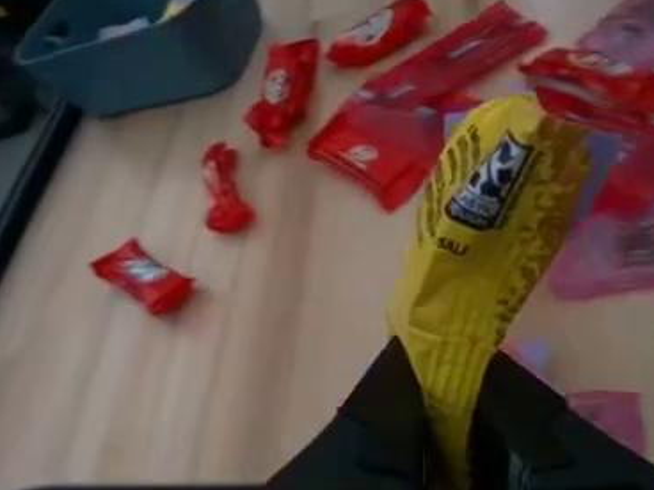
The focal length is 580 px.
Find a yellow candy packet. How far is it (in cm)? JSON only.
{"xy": [514, 165], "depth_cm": 7.1}
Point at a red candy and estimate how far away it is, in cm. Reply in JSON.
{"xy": [159, 286], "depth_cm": 35.8}
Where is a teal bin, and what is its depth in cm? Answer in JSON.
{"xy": [171, 63], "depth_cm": 46.5}
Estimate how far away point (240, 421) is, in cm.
30.1
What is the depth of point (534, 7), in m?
0.41
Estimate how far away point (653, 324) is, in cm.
25.3
